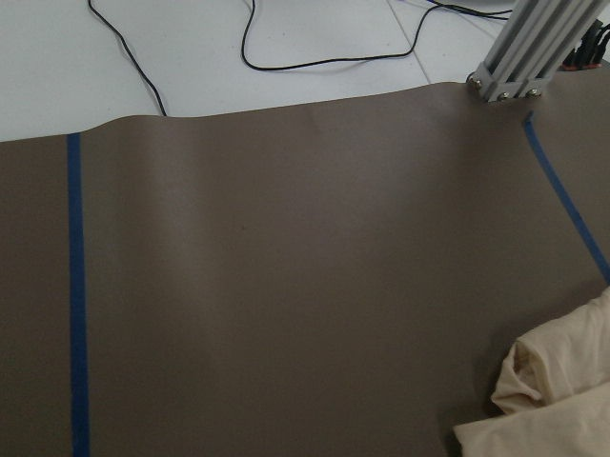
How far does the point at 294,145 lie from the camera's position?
36.3cm

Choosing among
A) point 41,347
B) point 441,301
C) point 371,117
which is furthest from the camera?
point 371,117

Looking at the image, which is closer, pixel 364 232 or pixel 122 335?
pixel 122 335

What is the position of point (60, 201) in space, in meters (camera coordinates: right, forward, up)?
(-0.164, 0.296, 0.020)

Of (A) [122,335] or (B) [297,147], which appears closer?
(A) [122,335]

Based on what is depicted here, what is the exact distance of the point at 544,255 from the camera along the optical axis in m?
0.39

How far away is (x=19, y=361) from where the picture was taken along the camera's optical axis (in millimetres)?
254

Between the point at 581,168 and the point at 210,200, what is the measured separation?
14.49 inches

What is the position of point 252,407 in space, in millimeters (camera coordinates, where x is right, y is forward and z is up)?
(-33, 277, -111)

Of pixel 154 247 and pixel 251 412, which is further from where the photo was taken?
pixel 154 247

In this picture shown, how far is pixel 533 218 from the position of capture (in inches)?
15.75

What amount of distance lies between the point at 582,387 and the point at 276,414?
0.23 m

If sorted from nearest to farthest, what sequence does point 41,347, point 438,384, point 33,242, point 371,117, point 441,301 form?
1. point 41,347
2. point 33,242
3. point 438,384
4. point 441,301
5. point 371,117

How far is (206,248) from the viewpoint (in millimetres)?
310

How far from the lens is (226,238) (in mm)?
316

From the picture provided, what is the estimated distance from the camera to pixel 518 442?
30.3cm

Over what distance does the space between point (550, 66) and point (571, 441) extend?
1.130ft

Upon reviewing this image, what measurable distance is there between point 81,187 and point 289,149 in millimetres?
156

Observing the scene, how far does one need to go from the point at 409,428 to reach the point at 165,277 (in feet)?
0.63

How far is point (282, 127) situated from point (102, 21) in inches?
6.71

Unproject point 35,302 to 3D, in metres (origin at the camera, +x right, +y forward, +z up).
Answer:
(-0.164, 0.268, -0.043)

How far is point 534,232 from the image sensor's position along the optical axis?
0.39 m

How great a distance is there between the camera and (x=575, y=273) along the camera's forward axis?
0.39 metres
